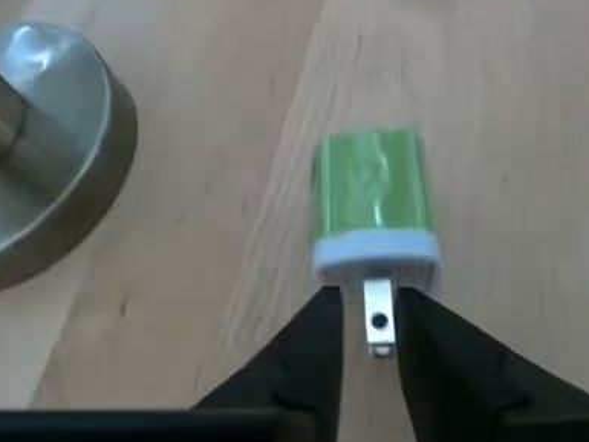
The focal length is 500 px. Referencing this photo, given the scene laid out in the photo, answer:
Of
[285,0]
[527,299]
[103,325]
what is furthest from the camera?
[285,0]

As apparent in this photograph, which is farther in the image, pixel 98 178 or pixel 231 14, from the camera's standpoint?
pixel 231 14

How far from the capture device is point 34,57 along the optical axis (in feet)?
0.563

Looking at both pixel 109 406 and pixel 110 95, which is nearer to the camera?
pixel 109 406

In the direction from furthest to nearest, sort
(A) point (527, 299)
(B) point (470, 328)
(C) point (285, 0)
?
1. (C) point (285, 0)
2. (A) point (527, 299)
3. (B) point (470, 328)

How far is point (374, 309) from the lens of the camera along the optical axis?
0.100 m

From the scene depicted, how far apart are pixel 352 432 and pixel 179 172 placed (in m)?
0.094

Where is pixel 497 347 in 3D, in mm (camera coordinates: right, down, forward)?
(31, 20, 75)

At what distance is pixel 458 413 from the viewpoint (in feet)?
0.221

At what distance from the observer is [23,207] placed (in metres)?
0.146

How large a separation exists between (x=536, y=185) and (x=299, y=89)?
0.265ft

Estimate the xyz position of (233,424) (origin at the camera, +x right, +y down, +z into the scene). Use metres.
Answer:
(-0.004, 0.015, 0.036)

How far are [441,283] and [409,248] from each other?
0.034 m

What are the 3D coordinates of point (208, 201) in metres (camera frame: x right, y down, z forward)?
(-0.026, -0.006, 0.154)

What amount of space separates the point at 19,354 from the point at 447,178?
132mm

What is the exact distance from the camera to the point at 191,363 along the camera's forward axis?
0.434 ft

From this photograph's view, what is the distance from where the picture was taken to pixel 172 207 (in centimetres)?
15.6

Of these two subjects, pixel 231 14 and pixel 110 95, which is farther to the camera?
pixel 231 14

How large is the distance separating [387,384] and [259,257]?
0.049 m

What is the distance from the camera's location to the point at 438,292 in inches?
4.99

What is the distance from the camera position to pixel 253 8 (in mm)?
188

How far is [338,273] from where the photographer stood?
0.341 feet

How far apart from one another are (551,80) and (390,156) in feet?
0.245
